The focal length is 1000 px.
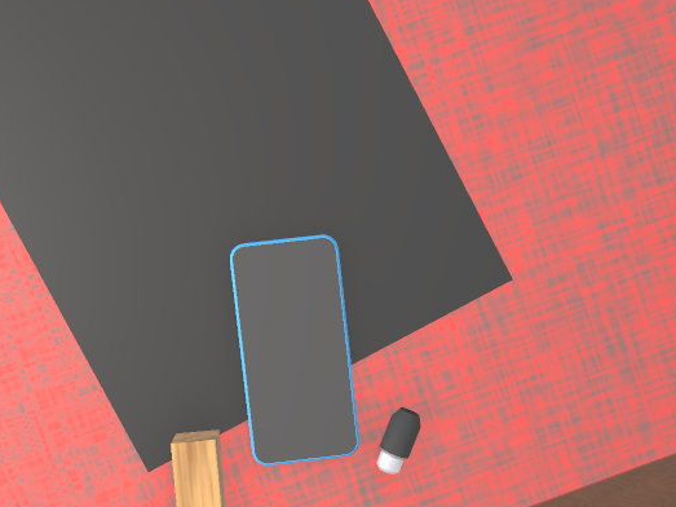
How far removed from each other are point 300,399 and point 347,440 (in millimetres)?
42

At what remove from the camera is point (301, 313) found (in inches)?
26.35

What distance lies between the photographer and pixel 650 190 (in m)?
0.68

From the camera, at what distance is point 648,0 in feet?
2.20

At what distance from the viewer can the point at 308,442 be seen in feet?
2.22

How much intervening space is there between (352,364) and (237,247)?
0.366 ft

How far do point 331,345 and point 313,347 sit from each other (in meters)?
0.01

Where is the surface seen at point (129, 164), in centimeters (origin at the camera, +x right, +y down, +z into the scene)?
(-14.0, -5.9, 66.8)

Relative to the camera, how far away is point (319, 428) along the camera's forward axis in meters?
0.68

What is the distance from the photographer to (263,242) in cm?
66.6

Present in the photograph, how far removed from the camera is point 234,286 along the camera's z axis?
0.67m

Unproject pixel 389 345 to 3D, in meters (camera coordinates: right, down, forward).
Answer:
(0.035, 0.063, 0.681)

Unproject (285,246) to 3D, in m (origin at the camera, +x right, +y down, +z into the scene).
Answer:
(-0.035, -0.005, 0.666)

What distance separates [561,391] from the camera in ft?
2.25

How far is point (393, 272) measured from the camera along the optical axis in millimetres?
677
